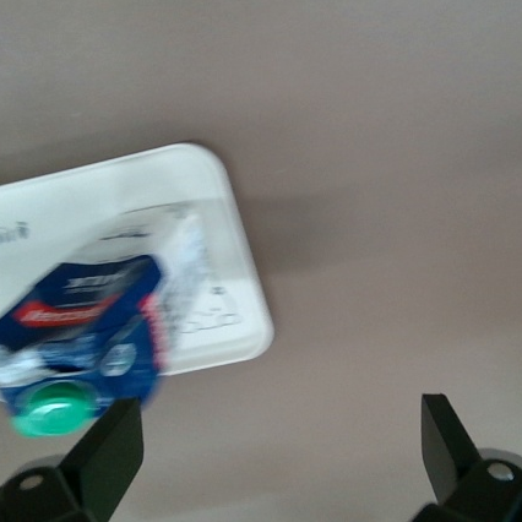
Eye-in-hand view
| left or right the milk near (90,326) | left |
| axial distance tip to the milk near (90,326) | 80 millimetres |
